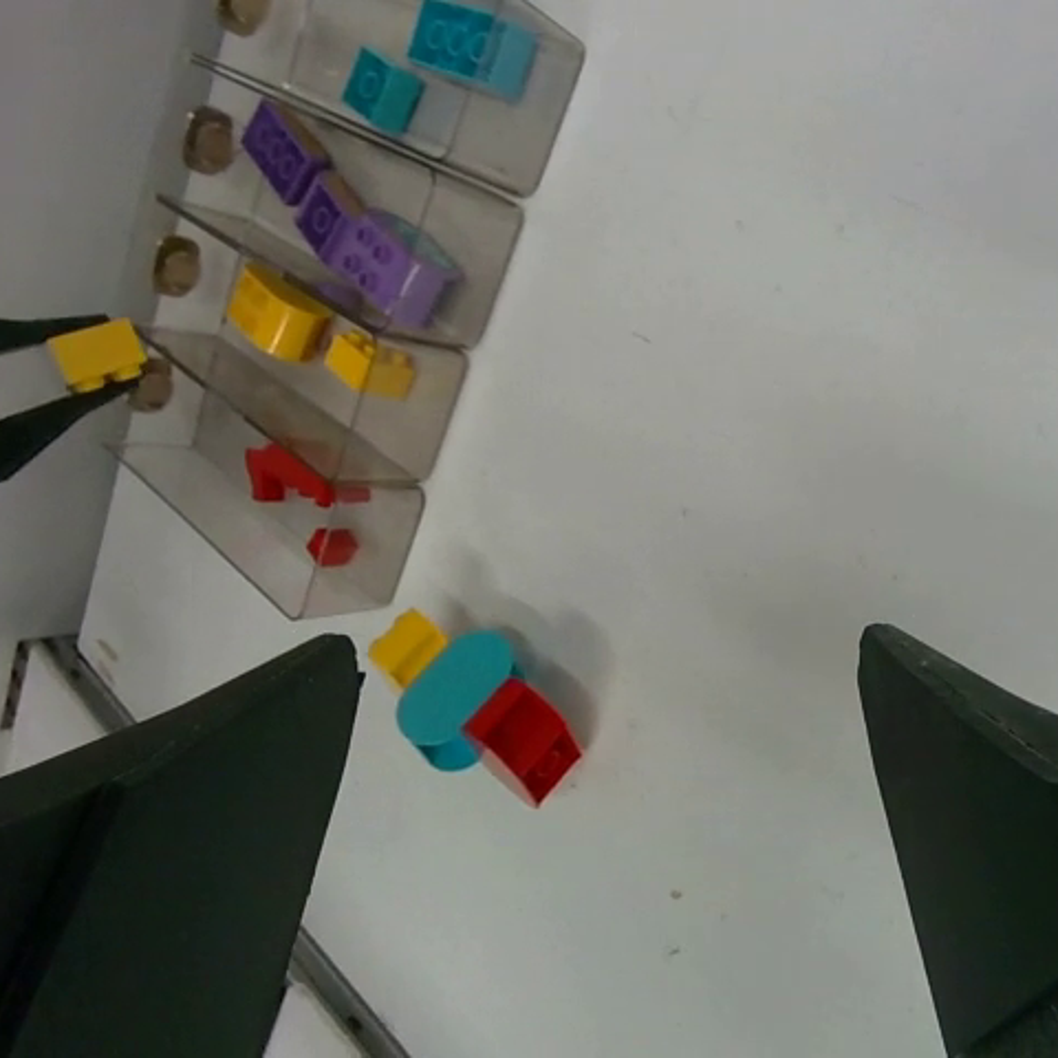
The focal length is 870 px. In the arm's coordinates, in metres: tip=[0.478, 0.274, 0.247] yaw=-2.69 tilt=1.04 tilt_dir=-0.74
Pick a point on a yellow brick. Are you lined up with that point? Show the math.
Yellow brick: pixel (100, 353)
Going straight down, the gripper lands at: (927, 605)
Offset right in the image ≈ -0.297 m
Offset up in the image ≈ 0.109 m
Image right, in the arm's axes = (cos(yaw), sin(yaw)) = (cos(-2.69), sin(-2.69)) = (-0.900, -0.436)
Image up, in the arm's axes = (-sin(yaw), cos(yaw)) = (0.436, -0.900)
Move = offset right * image right + offset up * image up = -0.297 * (-0.900, -0.436) + 0.109 * (0.436, -0.900) = (0.315, 0.031) m
Goal = tip + move = (0.478, 0.274) + (0.315, 0.031) = (0.793, 0.305) m
Distance to move = sqrt(0.315^2 + 0.031^2) = 0.317 m
Lined up (within 0.02 m)? 0.317 >= 0.02, so no
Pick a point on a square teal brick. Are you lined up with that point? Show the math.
Square teal brick: pixel (380, 89)
Going straight down, the gripper lands at: (927, 605)
Offset right in the image ≈ -0.262 m
Offset up in the image ≈ 0.268 m
Image right, in the arm's axes = (cos(yaw), sin(yaw)) = (cos(-2.69), sin(-2.69)) = (-0.900, -0.436)
Image up, in the arm's axes = (-sin(yaw), cos(yaw)) = (0.436, -0.900)
Move = offset right * image right + offset up * image up = -0.262 * (-0.900, -0.436) + 0.268 * (0.436, -0.900) = (0.353, -0.127) m
Goal = tip + move = (0.478, 0.274) + (0.353, -0.127) = (0.831, 0.147) m
Distance to move = sqrt(0.353^2 + (-0.127)^2) = 0.375 m
Lined up (within 0.02 m)? 0.375 >= 0.02, so no
